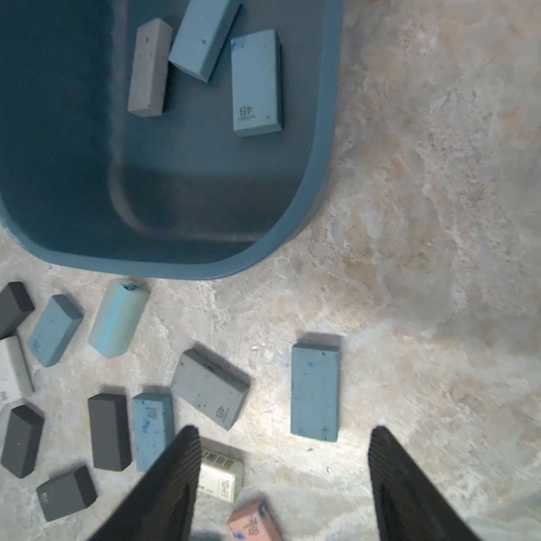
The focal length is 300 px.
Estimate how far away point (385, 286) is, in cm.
15.6
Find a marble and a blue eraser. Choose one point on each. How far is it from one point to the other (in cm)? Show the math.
Marble: at (483, 280), depth: about 14.3 cm
Blue eraser: at (316, 391), depth: about 15.9 cm
Gap in the image plane: about 9.4 cm
Depth gap = 15.9 - 14.3 = 1.6 cm
Distance = sqrt(gap in the image plane^2 + depth gap^2) = sqrt(9.4^2 + 1.6^2) = 9.5 cm
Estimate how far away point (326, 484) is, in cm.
16.9
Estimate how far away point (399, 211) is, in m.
0.152
